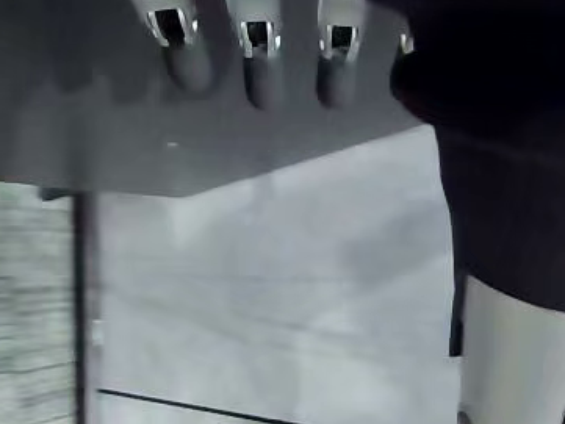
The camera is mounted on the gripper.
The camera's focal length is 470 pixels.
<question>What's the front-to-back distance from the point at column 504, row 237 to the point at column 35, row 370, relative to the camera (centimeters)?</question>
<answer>61.2</answer>
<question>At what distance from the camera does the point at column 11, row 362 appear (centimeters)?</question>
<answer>66.1</answer>
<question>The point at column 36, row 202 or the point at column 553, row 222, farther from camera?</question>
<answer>point at column 36, row 202</answer>
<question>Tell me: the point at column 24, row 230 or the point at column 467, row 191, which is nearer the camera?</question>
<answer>point at column 467, row 191</answer>
